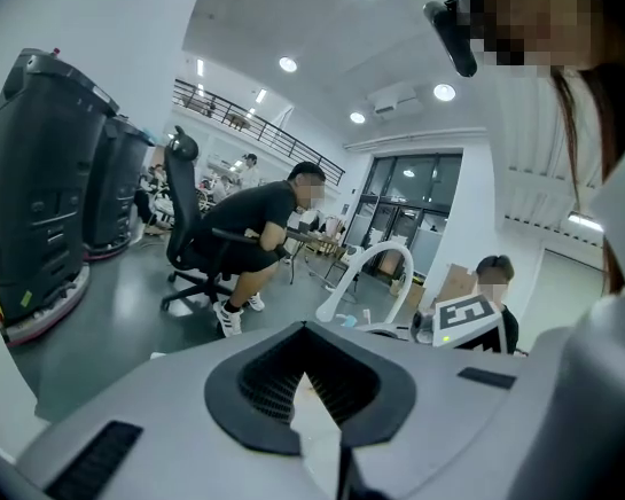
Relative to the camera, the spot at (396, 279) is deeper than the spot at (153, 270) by 3.75 meters.
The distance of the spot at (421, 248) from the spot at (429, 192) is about 1.71 meters.
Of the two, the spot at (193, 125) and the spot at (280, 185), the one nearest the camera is the spot at (280, 185).
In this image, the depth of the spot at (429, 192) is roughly 4.50 meters.
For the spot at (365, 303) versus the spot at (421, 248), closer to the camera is the spot at (365, 303).
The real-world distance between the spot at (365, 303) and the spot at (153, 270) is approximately 2.82 meters.
